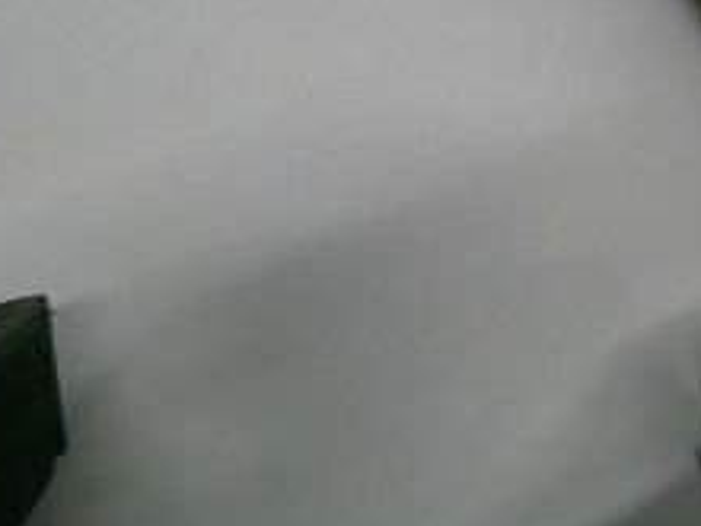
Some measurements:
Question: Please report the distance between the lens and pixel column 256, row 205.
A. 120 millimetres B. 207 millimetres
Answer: A.

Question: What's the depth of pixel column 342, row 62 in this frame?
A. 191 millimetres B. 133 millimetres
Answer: B.

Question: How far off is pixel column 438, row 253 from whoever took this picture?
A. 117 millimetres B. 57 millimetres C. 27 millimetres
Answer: A.

